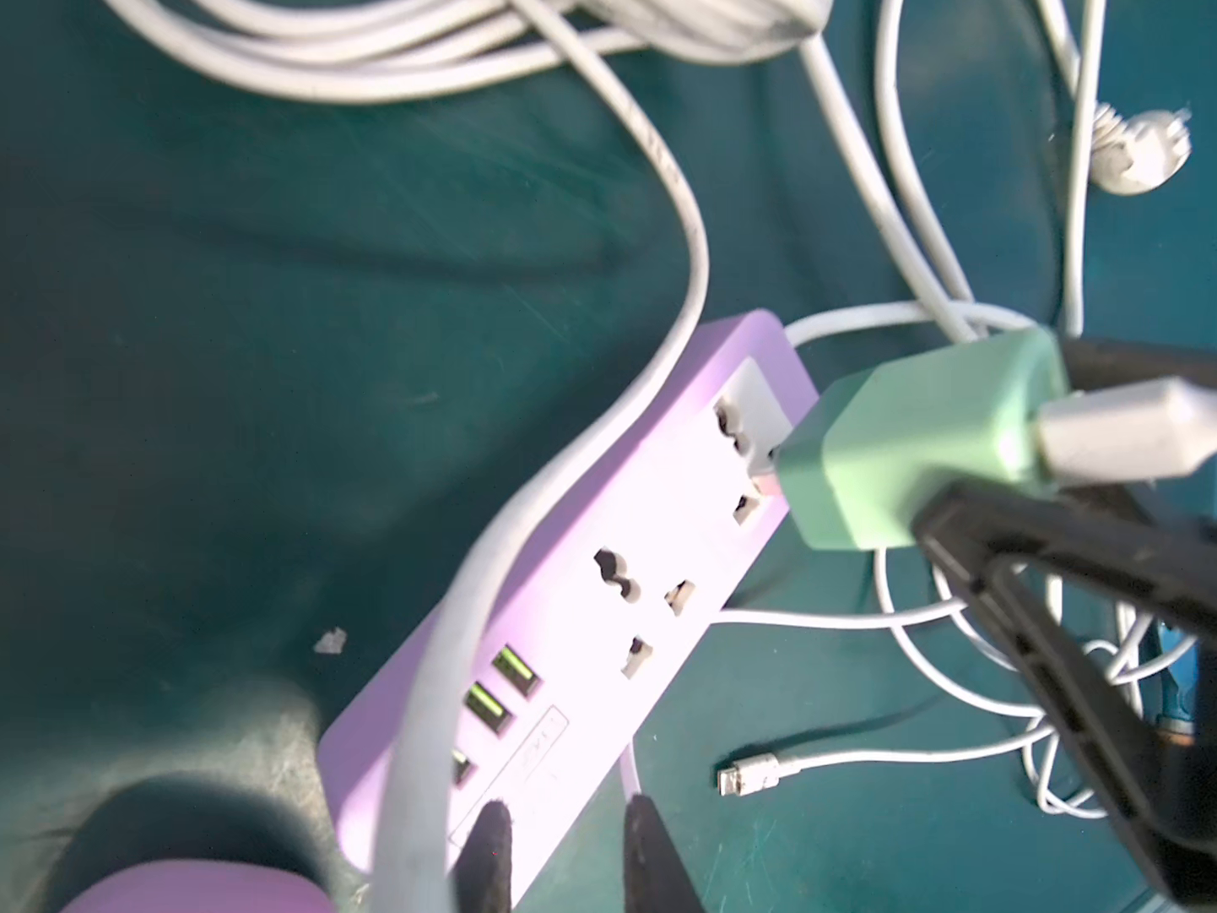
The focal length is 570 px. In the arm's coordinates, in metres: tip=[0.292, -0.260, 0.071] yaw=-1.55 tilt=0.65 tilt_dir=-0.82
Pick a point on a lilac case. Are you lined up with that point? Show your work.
Lilac case: pixel (188, 911)
Where the gripper would land if it went straight down: (502, 740)
Offset right in the image ≈ -0.058 m
Offset up in the image ≈ -0.026 m
Image right, in the arm's axes = (cos(yaw), sin(yaw)) = (cos(-1.55), sin(-1.55)) = (0.021, -1.000)
Image up, in the arm's axes = (-sin(yaw), cos(yaw)) = (1.000, 0.021)
Move = offset right × image right + offset up × image up = -0.058 × (0.021, -1.000) + (-0.026) × (1.000, 0.021) = (-0.027, 0.057) m
New position = tip + move = (0.292, -0.260) + (-0.027, 0.057) = (0.265, -0.203) m
Distance to move = √((-0.027)² + 0.057²) = 0.063 m
Lined up (within 0.02 m)? 0.063 ≥ 0.02, so no
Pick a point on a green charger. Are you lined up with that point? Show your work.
Green charger: pixel (916, 437)
Where the gripper would land if it went straight down: (502, 740)
Offset right in the image ≈ 0.063 m
Offset up in the image ≈ 0.058 m
Image right, in the arm's axes = (cos(yaw), sin(yaw)) = (cos(-1.55), sin(-1.55)) = (0.021, -1.000)
Image up, in the arm's axes = (-sin(yaw), cos(yaw)) = (1.000, 0.021)
Move = offset right × image right + offset up × image up = 0.063 × (0.021, -1.000) + 0.058 × (1.000, 0.021) = (0.059, -0.062) m
New position = tip + move = (0.292, -0.260) + (0.059, -0.062) = (0.351, -0.322) m
Distance to move = √(0.059² + (-0.062)²) = 0.086 m
Lined up (within 0.02 m)? 0.086 ≥ 0.02, so no
